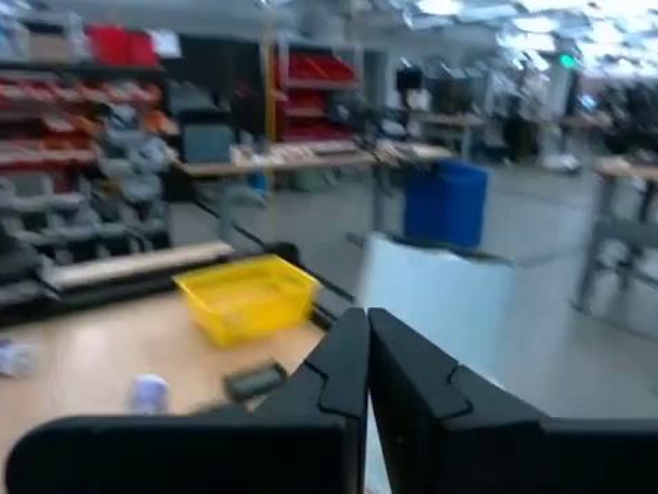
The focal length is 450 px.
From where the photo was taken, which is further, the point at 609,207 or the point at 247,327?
the point at 609,207

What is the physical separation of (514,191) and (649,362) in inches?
120.87

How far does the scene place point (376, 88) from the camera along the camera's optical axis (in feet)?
15.545

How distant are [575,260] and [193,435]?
3.494m

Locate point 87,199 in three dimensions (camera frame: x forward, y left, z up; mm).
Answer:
(1988, 1095, 214)

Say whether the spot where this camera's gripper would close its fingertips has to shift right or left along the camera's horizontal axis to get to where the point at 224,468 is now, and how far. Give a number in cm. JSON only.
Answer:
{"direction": "left", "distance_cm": 1.7}

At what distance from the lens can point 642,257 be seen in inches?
99.02

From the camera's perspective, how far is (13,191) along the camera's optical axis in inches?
72.74

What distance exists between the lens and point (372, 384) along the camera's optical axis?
8.9 cm

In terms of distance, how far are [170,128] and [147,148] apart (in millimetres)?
162

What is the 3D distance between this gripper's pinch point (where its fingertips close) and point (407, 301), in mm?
186

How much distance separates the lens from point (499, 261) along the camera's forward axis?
0.292 m

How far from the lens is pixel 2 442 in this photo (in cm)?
37.8

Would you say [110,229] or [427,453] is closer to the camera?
[427,453]

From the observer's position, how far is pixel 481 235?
128.90 inches

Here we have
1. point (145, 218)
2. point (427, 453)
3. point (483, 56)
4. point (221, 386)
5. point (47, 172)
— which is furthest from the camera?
point (483, 56)

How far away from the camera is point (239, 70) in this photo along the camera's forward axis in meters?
3.574

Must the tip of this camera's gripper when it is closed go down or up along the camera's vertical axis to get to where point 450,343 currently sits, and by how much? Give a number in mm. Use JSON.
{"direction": "down", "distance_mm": 43}

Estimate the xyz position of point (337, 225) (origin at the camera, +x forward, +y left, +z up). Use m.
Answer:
(3.572, -0.071, 0.170)

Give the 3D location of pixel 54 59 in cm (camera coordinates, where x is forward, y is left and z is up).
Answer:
(180.2, 113.3, 77.2)

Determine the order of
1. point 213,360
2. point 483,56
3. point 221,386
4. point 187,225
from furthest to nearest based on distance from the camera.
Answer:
point 483,56 → point 187,225 → point 213,360 → point 221,386

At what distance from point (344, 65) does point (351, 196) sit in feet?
4.293

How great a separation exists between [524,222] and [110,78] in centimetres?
321.9

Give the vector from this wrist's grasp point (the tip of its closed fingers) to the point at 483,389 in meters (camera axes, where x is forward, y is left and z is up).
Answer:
(-0.043, -0.014, -0.002)

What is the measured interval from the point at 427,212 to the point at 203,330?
276.6 centimetres

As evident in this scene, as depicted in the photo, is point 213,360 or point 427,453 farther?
point 213,360

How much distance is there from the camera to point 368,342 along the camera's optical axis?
84 millimetres
